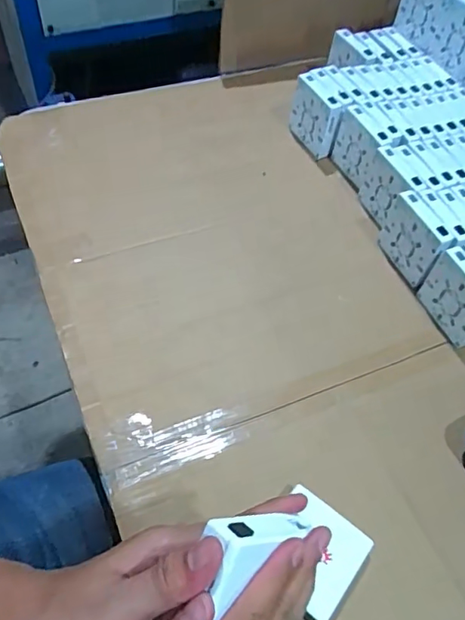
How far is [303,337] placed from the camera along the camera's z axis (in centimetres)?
61.0

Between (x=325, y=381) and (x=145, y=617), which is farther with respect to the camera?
(x=325, y=381)

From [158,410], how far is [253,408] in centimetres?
10.0

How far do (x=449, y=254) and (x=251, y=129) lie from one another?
1.215ft

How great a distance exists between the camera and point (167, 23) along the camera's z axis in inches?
57.35

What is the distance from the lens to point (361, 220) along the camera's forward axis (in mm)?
721

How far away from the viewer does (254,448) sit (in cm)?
51.9

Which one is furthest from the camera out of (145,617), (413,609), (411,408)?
(411,408)

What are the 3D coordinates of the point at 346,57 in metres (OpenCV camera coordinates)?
(0.178, -0.394, 0.836)

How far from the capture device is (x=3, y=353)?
1.361m

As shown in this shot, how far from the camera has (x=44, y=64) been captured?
57.70 inches

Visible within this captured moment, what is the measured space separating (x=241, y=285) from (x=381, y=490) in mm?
289

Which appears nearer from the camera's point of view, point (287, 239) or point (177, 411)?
point (177, 411)

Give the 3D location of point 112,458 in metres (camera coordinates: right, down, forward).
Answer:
(-0.119, 0.146, 0.501)

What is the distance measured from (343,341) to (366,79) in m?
0.390

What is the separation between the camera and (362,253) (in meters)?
0.696

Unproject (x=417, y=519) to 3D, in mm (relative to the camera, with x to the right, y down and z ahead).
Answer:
(183, 207, 503)

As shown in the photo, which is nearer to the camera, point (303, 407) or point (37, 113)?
point (303, 407)

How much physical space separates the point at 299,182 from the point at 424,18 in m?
0.314

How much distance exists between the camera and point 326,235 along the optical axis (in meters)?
0.707

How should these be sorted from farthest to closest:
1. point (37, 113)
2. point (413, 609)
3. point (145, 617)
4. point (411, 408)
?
point (37, 113) → point (411, 408) → point (413, 609) → point (145, 617)

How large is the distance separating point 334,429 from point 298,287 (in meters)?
0.198

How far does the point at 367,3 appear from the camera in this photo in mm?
867
